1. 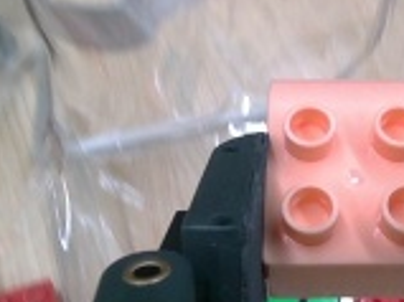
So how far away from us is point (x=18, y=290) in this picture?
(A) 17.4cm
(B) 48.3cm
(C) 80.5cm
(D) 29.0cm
D
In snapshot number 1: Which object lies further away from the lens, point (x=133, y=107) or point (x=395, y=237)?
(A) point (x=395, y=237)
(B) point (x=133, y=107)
B
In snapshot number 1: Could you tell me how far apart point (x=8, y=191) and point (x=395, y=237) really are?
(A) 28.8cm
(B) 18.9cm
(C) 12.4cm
A
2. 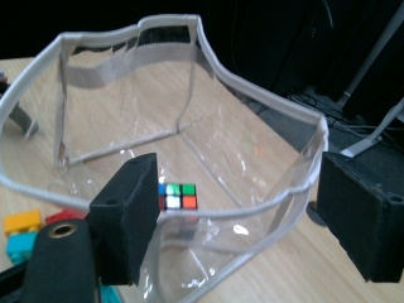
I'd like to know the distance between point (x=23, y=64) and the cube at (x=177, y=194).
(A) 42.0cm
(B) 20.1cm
A
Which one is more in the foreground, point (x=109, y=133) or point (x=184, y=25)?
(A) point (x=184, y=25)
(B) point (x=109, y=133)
A
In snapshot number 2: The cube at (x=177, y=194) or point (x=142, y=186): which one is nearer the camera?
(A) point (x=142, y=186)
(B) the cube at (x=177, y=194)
A
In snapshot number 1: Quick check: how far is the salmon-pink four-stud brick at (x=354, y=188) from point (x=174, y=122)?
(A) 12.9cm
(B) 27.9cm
B
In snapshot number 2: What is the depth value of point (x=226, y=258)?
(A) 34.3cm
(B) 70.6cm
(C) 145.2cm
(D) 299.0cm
A
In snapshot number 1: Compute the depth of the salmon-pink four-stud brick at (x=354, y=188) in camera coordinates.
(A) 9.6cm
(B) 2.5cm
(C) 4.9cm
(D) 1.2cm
A
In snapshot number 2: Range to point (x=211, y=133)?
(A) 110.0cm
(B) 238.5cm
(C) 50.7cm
C
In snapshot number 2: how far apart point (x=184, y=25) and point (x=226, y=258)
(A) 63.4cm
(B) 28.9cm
B
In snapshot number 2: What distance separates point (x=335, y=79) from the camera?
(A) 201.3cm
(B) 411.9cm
A
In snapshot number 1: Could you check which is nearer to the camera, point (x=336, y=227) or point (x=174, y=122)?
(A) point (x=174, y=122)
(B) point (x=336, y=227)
B
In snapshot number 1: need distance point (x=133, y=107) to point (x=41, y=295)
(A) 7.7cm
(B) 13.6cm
B
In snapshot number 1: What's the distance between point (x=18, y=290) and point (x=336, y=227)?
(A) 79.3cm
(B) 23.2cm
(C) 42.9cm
B
